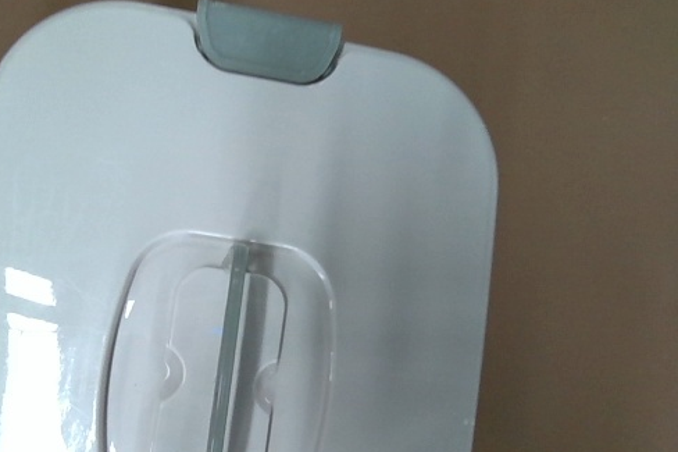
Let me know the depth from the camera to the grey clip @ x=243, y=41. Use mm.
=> 241 mm.
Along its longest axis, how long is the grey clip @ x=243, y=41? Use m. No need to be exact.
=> 0.06 m.
